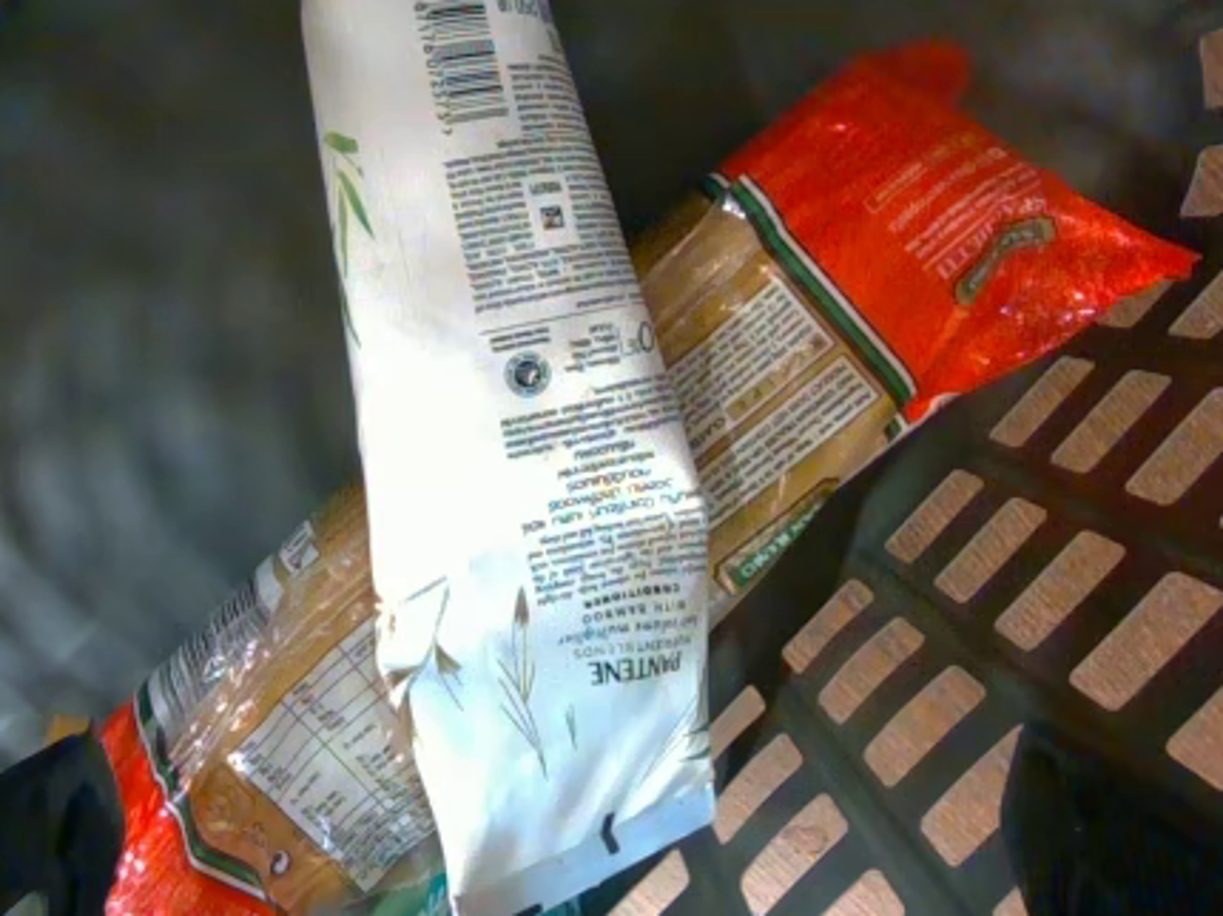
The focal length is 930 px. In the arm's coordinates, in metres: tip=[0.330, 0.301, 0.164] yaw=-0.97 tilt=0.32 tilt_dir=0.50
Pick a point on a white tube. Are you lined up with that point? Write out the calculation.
White tube: at (513, 453)
Going straight down, the gripper lands at: (549, 575)
Gap right in the picture ≈ -0.007 m
Gap up in the picture ≈ 0.023 m
Picture right, in the arm's axes = (cos(yaw), sin(yaw)) = (cos(-0.97), sin(-0.97)) = (0.565, -0.825)
Picture up, in the arm's axes = (-sin(yaw), cos(yaw)) = (0.825, 0.565)
Move = gap right × picture right + gap up × picture up = -0.007 × (0.565, -0.825) + 0.023 × (0.825, 0.565) = (0.015, 0.019) m
Target = tip + move = (0.330, 0.301) + (0.015, 0.019) = (0.345, 0.320) m
Length of the move = √(0.015² + 0.019²) = 0.024 m
Lined up (within 0.02 m)? 0.024 ≥ 0.02, so no
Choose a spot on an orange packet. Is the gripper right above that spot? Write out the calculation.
Orange packet: at (908, 200)
Going straight down, the gripper lands at: (549, 575)
Gap right in the picture ≈ 0.071 m
Gap up in the picture ≈ 0.073 m
Picture right, in the arm's axes = (cos(yaw), sin(yaw)) = (cos(-0.97), sin(-0.97)) = (0.565, -0.825)
Picture up, in the arm's axes = (-sin(yaw), cos(yaw)) = (0.825, 0.565)
Move = gap right × picture right + gap up × picture up = 0.071 × (0.565, -0.825) + 0.073 × (0.825, 0.565) = (0.100, -0.017) m
Target = tip + move = (0.330, 0.301) + (0.100, -0.017) = (0.430, 0.284) m
Length of the move = √(0.100² + (-0.017)²) = 0.101 m
Lined up (within 0.02 m)? 0.101 ≥ 0.02, so no
